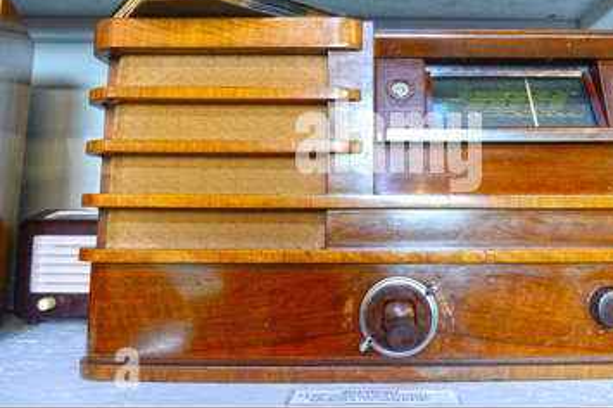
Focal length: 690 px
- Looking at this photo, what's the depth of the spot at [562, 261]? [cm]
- around 58.6 centimetres
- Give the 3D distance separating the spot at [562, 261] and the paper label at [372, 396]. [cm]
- around 19.5 centimetres
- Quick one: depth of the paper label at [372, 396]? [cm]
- around 53.7 centimetres
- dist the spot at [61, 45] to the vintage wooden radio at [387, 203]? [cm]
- around 65.1 centimetres
